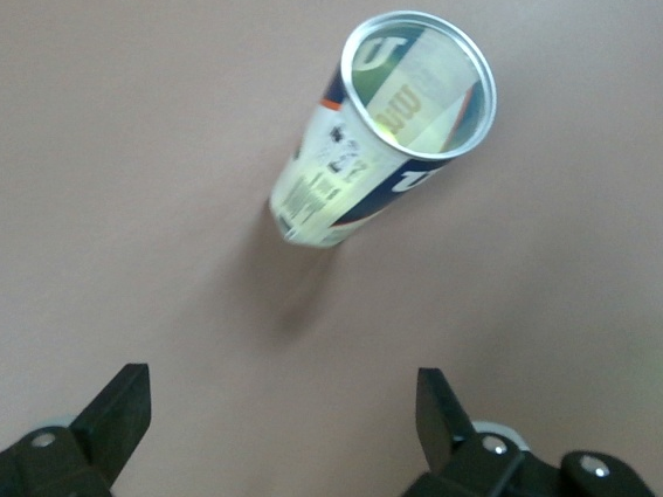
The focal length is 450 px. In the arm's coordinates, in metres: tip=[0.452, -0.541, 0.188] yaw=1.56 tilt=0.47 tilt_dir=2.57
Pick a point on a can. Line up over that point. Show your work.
Can: at (406, 105)
Where the gripper would land: (233, 379)
Error right in the picture: about 0.085 m
Error up in the picture: about 0.160 m
Picture right, in the arm's axes = (cos(yaw), sin(yaw)) = (cos(1.56), sin(1.56)) = (0.011, 1.000)
Picture up, in the arm's axes = (-sin(yaw), cos(yaw)) = (-1.000, 0.011)
Move = error right * picture right + error up * picture up = 0.085 * (0.011, 1.000) + 0.160 * (-1.000, 0.011) = (-0.159, 0.087) m
Target = tip + move = (0.452, -0.541) + (-0.159, 0.087) = (0.293, -0.454) m
Length of the move = sqrt((-0.159)^2 + 0.087^2) = 0.181 m
Lined up before the move (within 0.02 m)? 0.181 >= 0.02, so no
